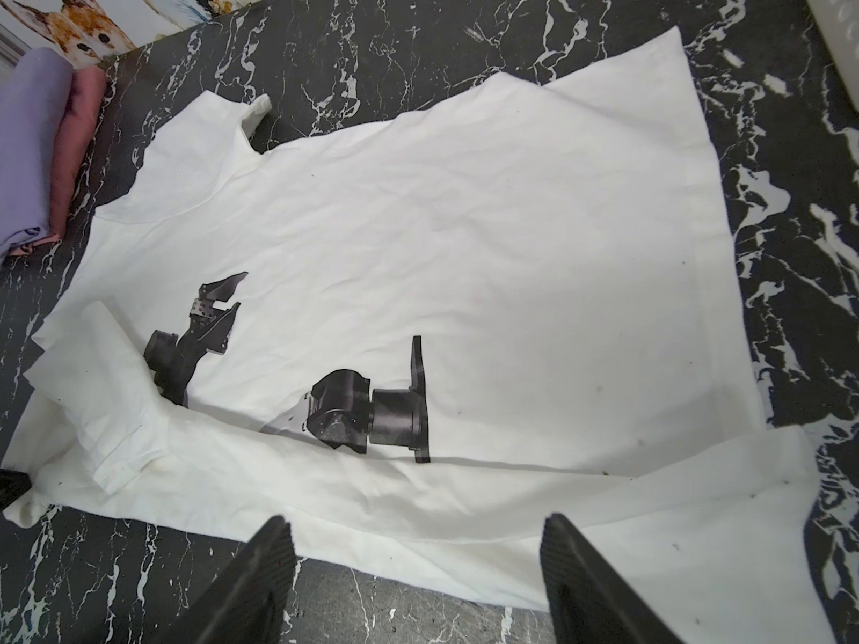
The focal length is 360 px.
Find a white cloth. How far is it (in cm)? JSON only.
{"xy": [510, 224], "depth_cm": 28.1}
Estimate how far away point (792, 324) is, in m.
0.212
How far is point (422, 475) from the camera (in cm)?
25.3
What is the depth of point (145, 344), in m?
0.369
